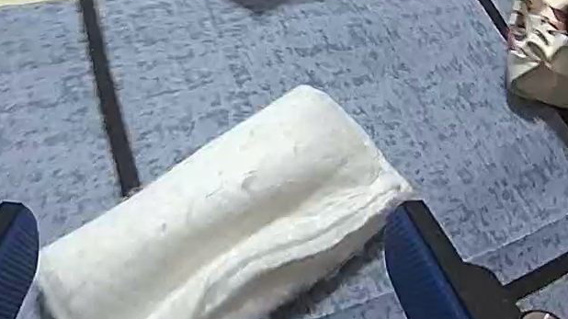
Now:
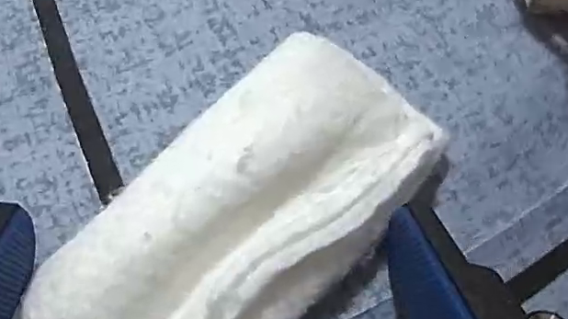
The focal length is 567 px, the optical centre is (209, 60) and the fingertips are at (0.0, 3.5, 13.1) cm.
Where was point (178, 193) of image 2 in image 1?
[191, 197]
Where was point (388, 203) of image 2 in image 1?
[356, 234]
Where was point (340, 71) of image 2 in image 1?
[333, 122]
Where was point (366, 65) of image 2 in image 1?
[354, 120]
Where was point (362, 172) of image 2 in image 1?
[339, 205]
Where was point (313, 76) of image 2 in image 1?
[311, 123]
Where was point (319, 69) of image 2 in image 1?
[316, 117]
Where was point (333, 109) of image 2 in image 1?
[324, 152]
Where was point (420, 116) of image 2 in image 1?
[392, 169]
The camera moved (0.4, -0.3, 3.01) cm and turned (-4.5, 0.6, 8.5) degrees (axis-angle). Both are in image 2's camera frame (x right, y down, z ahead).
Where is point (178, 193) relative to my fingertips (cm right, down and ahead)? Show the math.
Same point in image 1: (191, 197)
Lens distortion: small
Without the rotation = (191, 197) rotated by (4.5, -0.6, -8.5) degrees = (202, 152)
Disparity in y = 152 - 193 = -41 px
Pixels from centre = 152 - 60 = 92 px
Depth = (focal length * move down - pixels from centre * move ahead) / disparity = (567 * (-0.3) - 92 * 3.01) / (-41) = (-170.1 - 276.92) / (-41) = -447.02 / (-41) = 10.9 cm
Right of the camera = (x - centre x) * depth / focal length = (178 - 209) * 10.9 / 567 = -0.6 cm
Down from the camera = (y - centre y) * depth / focal length = (193 - 60) * 10.9 / 567 = 2.6 cm
Offset = (right, down, depth) - fingertips = (-0.6, 2.6, 10.9) - (0.0, 3.5, 13.1) = (-0.6, -0.9, -2.2) cm
Would closing now pinch that exact spot? maybe
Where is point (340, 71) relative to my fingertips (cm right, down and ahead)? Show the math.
Same point in image 1: (333, 122)
Lens distortion: small
Without the rotation = (333, 122) rotated by (4.5, -0.6, -8.5) degrees = (331, 59)
Disparity in y = 59 - 71 = -12 px
Pixels from centre = 59 - 60 = -1 px
Depth = (focal length * move down - pixels from centre * move ahead) / disparity = (567 * (-0.3) - (-1) * 3.01) / (-12) = (-170.1 - (-3.01)) / (-12) = -167.09 / (-12) = 13.9 cm
Right of the camera = (x - centre x) * depth / focal length = (340 - 209) * 13.9 / 567 = 3.2 cm
Down from the camera = (y - centre y) * depth / focal length = (71 - 60) * 13.9 / 567 = 0.3 cm
Offset = (right, down, depth) - fingertips = (3.2, 0.3, 13.9) - (0.0, 3.5, 13.1) = (3.2, -3.2, 0.8) cm
Would closing now pinch that exact spot? no
